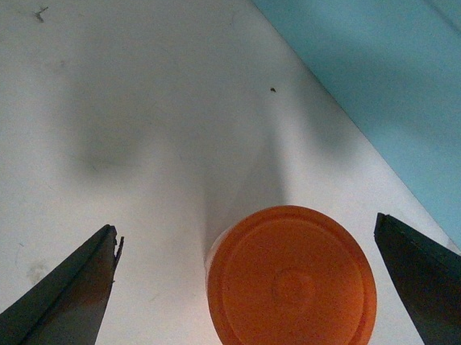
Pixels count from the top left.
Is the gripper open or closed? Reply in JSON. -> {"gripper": "open"}
State the distance between the gripper fingertips and the spot seen at (353, 39). (in cm) Round it. -> 10 cm
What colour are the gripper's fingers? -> Black
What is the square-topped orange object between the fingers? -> Its top is round, not square; it looks like a cap or lid.
